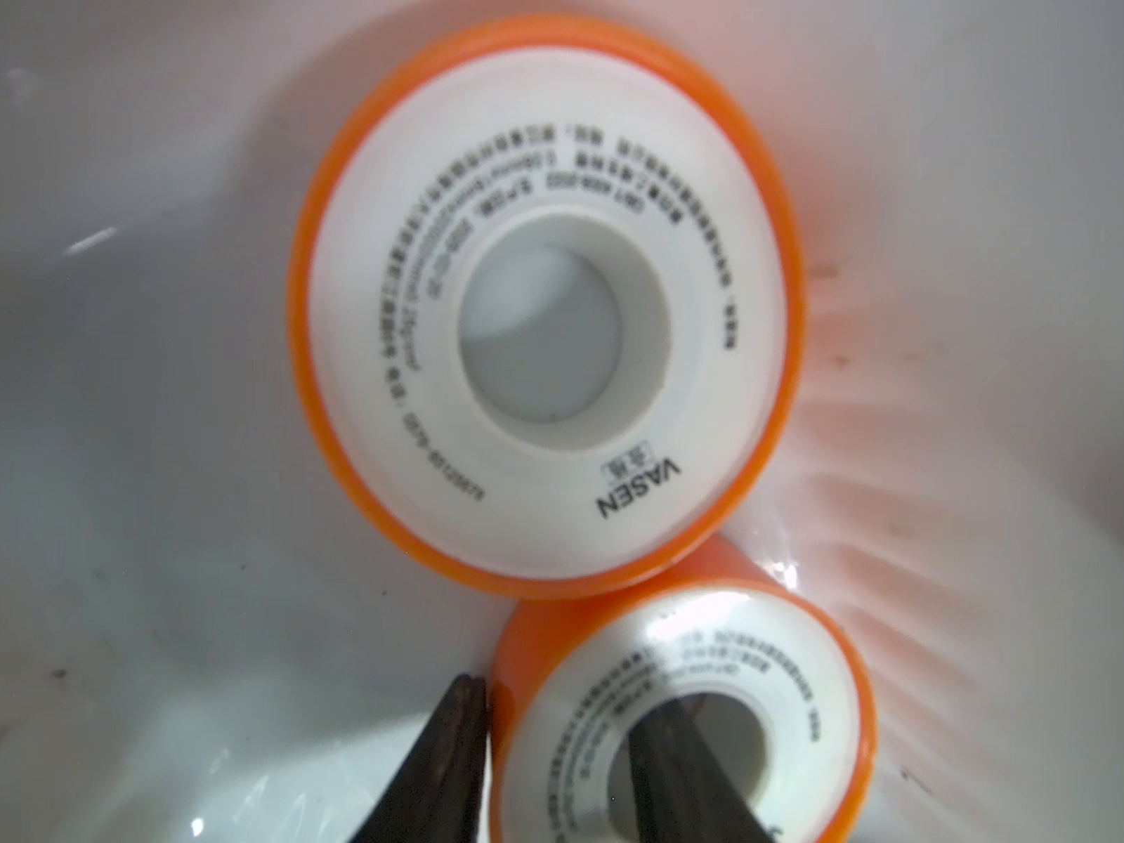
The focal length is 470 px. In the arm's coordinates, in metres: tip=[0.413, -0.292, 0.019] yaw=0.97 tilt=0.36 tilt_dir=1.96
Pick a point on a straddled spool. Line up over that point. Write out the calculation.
Straddled spool: pixel (747, 643)
Where the gripper would land: (556, 693)
Error right in the image: about 0.026 m
Error up in the image: about 0.022 m
Image right, in the arm's axes = (cos(yaw), sin(yaw)) = (cos(0.97), sin(0.97)) = (0.565, 0.825)
Image up, in the arm's axes = (-sin(yaw), cos(yaw)) = (-0.825, 0.565)
Move = error right * image right + error up * image up = 0.026 * (0.565, 0.825) + 0.022 * (-0.825, 0.565) = (-0.003, 0.034) m
New position = tip + move = (0.413, -0.292) + (-0.003, 0.034) = (0.410, -0.258) m
Length of the move = sqrt((-0.003)^2 + 0.034^2) = 0.034 m
Lined up before the move (within 0.02 m)? 0.034 >= 0.02, so no
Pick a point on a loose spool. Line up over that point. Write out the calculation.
Loose spool: pixel (711, 409)
Where the gripper would land: (556, 693)
Error right in the image: about 0.020 m
Error up in the image: about 0.056 m
Image right, in the arm's axes = (cos(yaw), sin(yaw)) = (cos(0.97), sin(0.97)) = (0.565, 0.825)
Image up, in the arm's axes = (-sin(yaw), cos(yaw)) = (-0.825, 0.565)
Move = error right * image right + error up * image up = 0.020 * (0.565, 0.825) + 0.056 * (-0.825, 0.565) = (-0.035, 0.048) m
New position = tip + move = (0.413, -0.292) + (-0.035, 0.048) = (0.378, -0.244) m
Length of the move = sqrt((-0.035)^2 + 0.048^2) = 0.059 m
Lined up before the move (within 0.02 m)? 0.059 >= 0.02, so no
